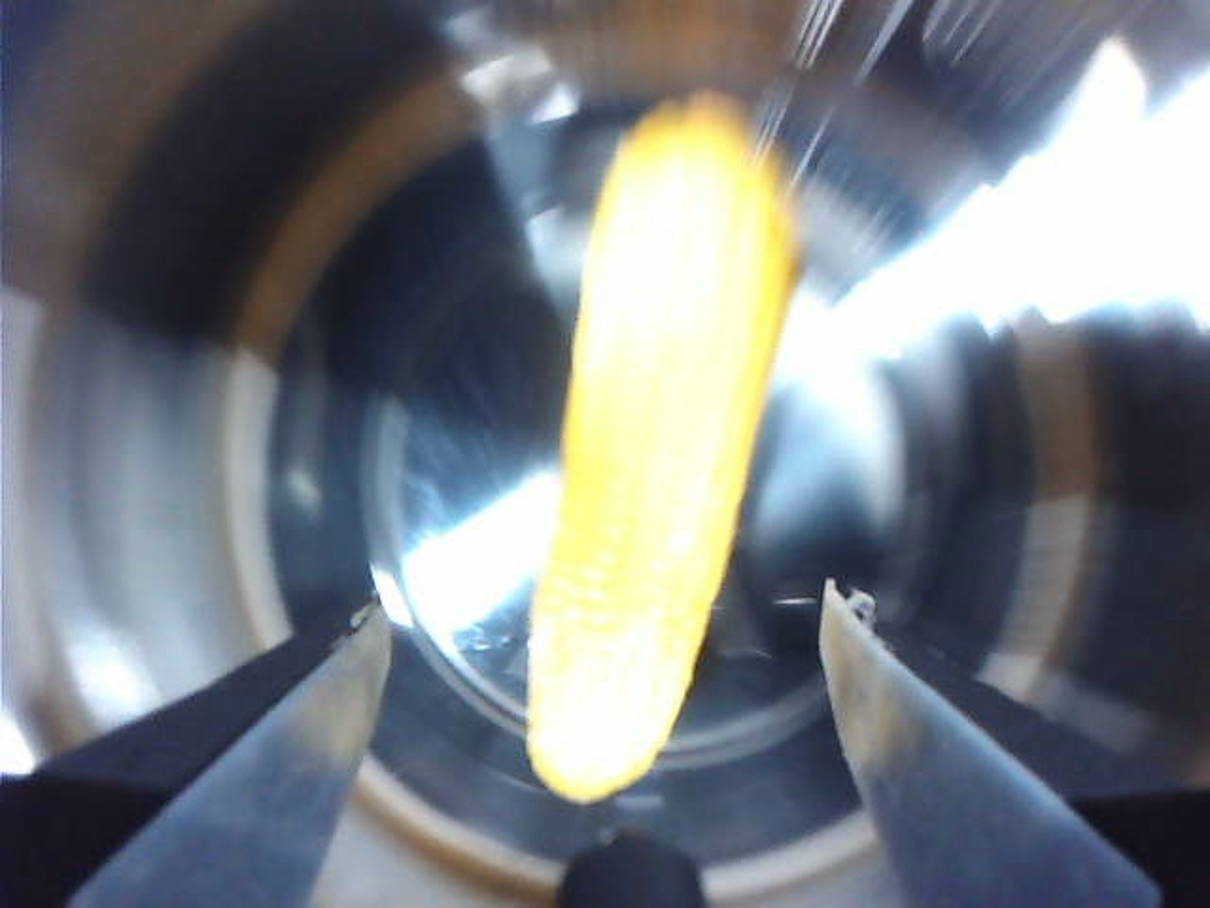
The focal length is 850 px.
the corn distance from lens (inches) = 6
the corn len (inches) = 6
